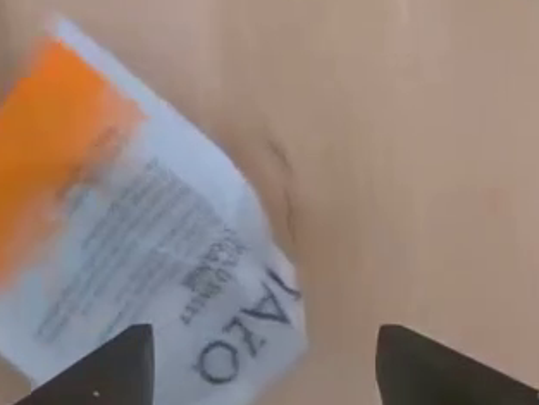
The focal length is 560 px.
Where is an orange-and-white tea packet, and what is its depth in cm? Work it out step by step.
Pixel: (95, 259)
Opposite edges: (24, 374), (214, 143)
Apparent span = √((214 − 24)² + (374 − 143)²) = 299 px
True span ≈ 6.7 cm
Distance from the camera = focal length × true span / apparent span = 560 × 6.7 / 299 = 12.5 cm
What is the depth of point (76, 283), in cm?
12.4
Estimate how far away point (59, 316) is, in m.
0.12
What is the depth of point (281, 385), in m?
0.13
